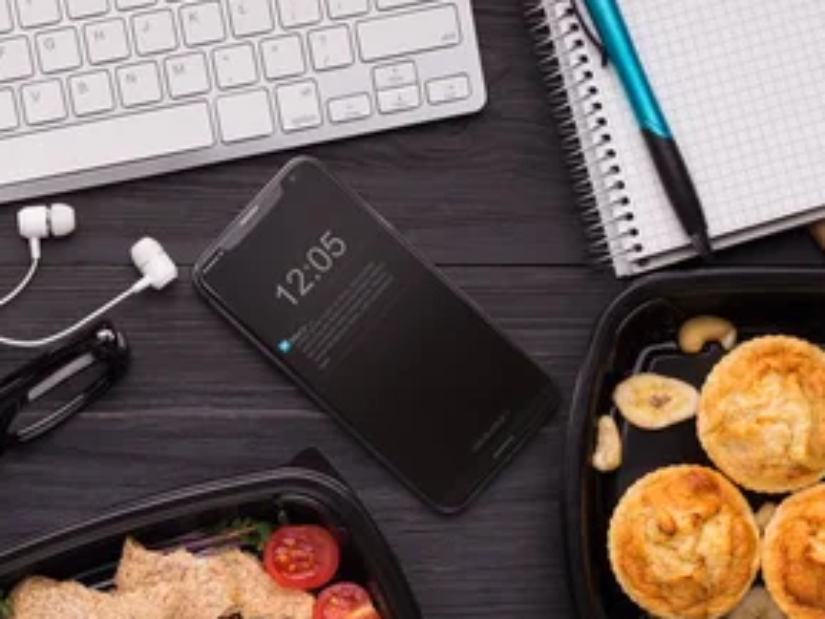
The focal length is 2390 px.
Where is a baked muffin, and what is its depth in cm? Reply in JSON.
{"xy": [686, 545], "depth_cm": 89.4}
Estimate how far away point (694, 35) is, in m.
0.918
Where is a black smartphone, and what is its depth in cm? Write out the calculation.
Pixel: (376, 333)
Opposite edges: (244, 210), (508, 459)
Size in the image = sqrt((508 - 244)**2 + (459 - 210)**2) = 363 px
Real size ~ 14.2 cm
Distance = focal length * real size / size in the image = 2390 * 14.2 / 363 = 93.5 cm
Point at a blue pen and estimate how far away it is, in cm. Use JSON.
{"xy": [634, 81], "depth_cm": 91.2}
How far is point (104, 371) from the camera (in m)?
0.935
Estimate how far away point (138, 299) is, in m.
0.941
